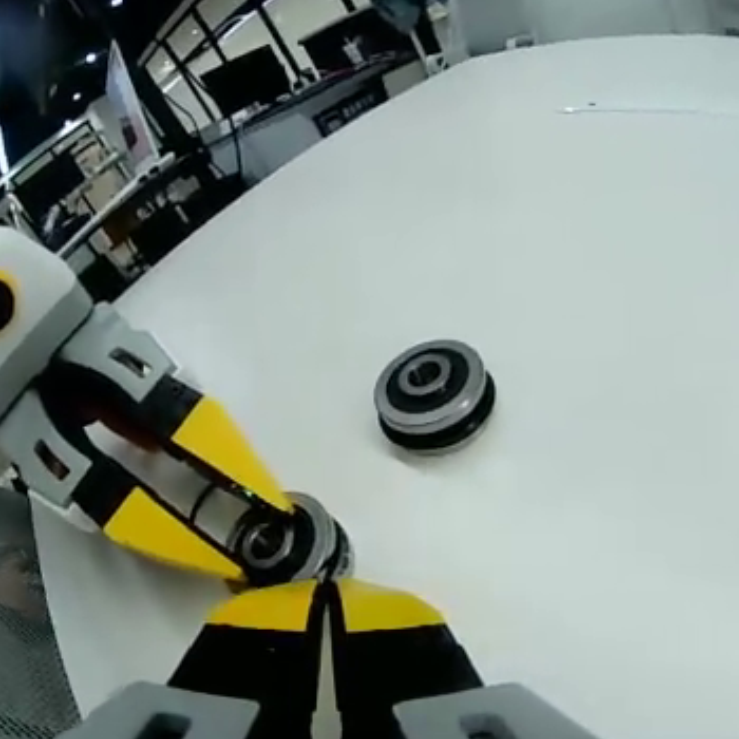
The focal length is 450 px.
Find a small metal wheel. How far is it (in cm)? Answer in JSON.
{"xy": [440, 391], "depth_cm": 14.5}
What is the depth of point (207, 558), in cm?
13.1
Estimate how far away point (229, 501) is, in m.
0.185
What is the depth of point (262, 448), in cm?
19.9
